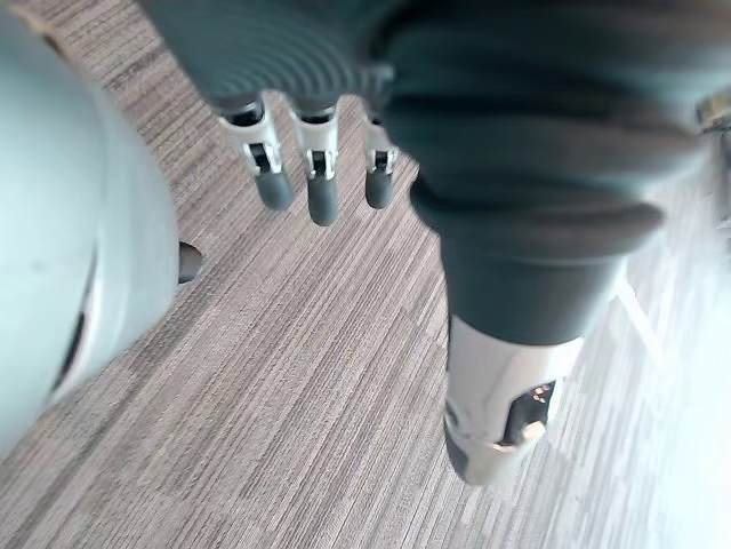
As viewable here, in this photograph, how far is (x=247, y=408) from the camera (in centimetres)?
59.0

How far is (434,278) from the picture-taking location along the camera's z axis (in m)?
0.859

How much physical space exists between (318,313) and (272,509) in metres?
0.352

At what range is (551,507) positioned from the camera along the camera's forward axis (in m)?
1.144

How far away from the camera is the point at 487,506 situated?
94.8 centimetres

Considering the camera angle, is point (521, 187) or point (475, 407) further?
point (475, 407)

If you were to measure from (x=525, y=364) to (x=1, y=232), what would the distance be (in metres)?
0.133

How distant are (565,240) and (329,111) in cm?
11.7

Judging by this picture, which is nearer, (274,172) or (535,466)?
(274,172)

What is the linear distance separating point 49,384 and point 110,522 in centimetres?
56.6

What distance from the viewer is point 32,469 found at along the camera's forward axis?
0.432 metres

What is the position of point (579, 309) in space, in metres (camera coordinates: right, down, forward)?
(0.053, 0.007, 0.089)

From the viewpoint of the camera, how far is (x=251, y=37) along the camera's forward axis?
0.079m

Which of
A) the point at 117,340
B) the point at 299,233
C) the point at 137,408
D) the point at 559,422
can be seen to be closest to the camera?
the point at 117,340

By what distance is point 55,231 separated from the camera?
82mm

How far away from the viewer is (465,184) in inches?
3.17

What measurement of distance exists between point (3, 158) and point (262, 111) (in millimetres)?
80

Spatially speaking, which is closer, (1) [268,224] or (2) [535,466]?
(1) [268,224]

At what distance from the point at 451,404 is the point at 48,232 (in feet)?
0.429

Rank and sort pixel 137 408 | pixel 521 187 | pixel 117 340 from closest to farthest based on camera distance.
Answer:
pixel 521 187, pixel 117 340, pixel 137 408

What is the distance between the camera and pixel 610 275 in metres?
0.084

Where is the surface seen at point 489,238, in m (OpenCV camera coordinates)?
(0.027, -0.011, 0.082)

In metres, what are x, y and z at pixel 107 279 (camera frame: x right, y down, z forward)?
(-0.078, -0.001, 0.101)
